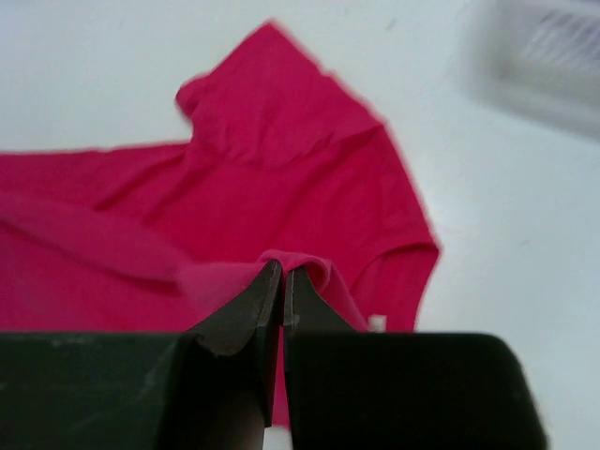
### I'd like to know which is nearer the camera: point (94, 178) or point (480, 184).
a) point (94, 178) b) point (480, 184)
b

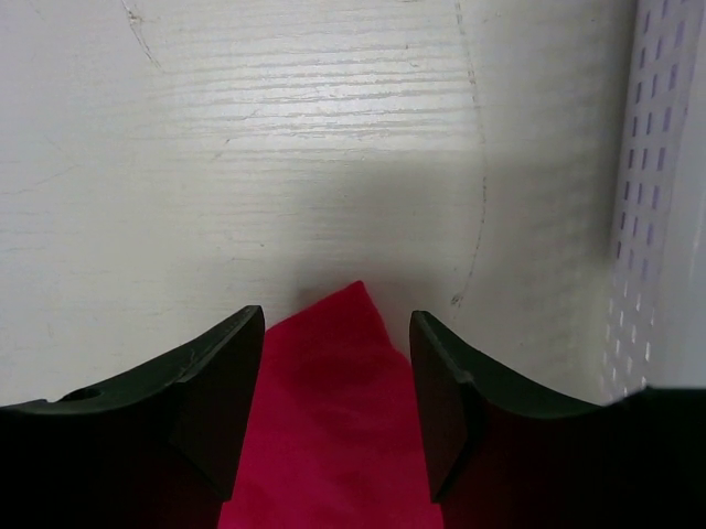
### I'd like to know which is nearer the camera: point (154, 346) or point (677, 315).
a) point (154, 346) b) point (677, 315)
b

